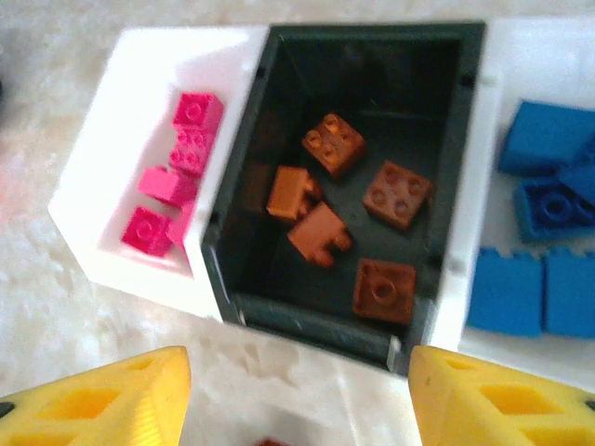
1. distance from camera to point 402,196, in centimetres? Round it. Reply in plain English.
From the lens, point 402,196 is about 22 cm away.
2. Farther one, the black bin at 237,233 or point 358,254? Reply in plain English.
Between the black bin at 237,233 and point 358,254, the object deeper in the scene is point 358,254.
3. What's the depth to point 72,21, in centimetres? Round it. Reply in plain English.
In camera coordinates, point 72,21 has a depth of 42 cm.
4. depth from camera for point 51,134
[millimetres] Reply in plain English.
From the viewpoint of this photo, point 51,134 is 379 mm away.
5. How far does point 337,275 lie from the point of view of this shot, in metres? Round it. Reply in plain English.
The camera is separated from point 337,275 by 0.24 m.
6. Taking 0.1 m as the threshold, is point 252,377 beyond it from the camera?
Yep.
